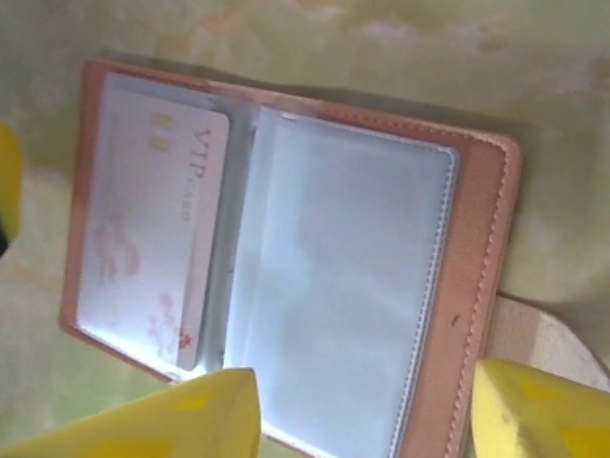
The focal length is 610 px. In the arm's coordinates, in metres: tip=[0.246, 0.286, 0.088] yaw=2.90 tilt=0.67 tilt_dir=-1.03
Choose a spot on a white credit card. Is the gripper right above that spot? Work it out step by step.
White credit card: pixel (155, 232)
Going straight down, the gripper lands at: (503, 296)
Offset right in the picture ≈ -0.123 m
Offset up in the picture ≈ 0.014 m
Picture right, in the arm's axes = (cos(yaw), sin(yaw)) = (cos(2.90), sin(2.90)) = (-0.971, 0.239)
Picture up, in the arm's axes = (-sin(yaw), cos(yaw)) = (-0.239, -0.971)
Move = offset right × picture right + offset up × picture up = -0.123 × (-0.971, 0.239) + 0.014 × (-0.239, -0.971) = (0.116, -0.043) m
New position = tip + move = (0.246, 0.286) + (0.116, -0.043) = (0.362, 0.243) m
Length of the move = √(0.116² + (-0.043)²) = 0.124 m
Lined up (within 0.02 m)? 0.124 ≥ 0.02, so no
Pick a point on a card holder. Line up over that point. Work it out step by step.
Card holder: pixel (474, 294)
Going straight down, the gripper lands at: (503, 296)
Offset right in the picture ≈ -0.007 m
Offset up in the picture ≈ 0.000 m
Picture right, in the arm's axes = (cos(yaw), sin(yaw)) = (cos(2.90), sin(2.90)) = (-0.971, 0.239)
Picture up, in the arm's axes = (-sin(yaw), cos(yaw)) = (-0.239, -0.971)
Move = offset right × picture right + offset up × picture up = -0.007 × (-0.971, 0.239) + 0.000 × (-0.239, -0.971) = (0.007, -0.002) m
New position = tip + move = (0.246, 0.286) + (0.007, -0.002) = (0.253, 0.284) m
Length of the move = √(0.007² + (-0.002)²) = 0.007 m
Lined up before the move (within 0.02 m)? 0.007 < 0.02, so yes
